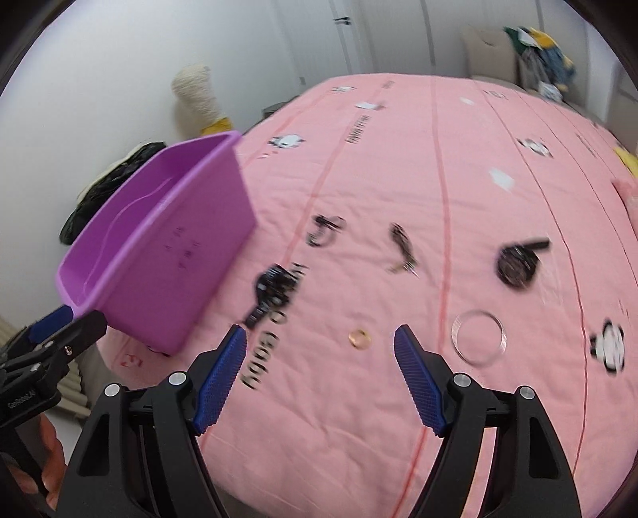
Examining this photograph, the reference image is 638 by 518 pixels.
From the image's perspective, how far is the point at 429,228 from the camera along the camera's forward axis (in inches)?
14.07

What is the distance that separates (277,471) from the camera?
20.5cm

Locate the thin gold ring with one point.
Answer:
(359, 339)

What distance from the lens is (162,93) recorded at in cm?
114.8

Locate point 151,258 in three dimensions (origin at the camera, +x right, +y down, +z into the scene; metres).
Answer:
(-0.199, -0.015, 0.239)

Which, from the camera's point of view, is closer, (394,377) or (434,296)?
(394,377)

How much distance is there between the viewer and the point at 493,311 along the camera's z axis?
0.845ft

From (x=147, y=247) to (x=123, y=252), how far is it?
0.120 feet

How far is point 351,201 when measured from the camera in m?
0.43

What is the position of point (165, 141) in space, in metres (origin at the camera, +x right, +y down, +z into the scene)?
(-1.145, -0.966, 1.352)

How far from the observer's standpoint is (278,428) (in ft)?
0.78

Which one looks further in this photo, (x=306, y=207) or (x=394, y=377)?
(x=306, y=207)

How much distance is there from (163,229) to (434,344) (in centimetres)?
34.9

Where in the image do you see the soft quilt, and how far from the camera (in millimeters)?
(438, 179), 422 millimeters

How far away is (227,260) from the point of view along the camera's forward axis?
0.39 meters

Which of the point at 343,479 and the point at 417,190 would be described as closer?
the point at 343,479

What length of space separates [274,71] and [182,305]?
2.93 meters

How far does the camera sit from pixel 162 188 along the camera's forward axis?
0.42 meters

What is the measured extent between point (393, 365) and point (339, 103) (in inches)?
36.81
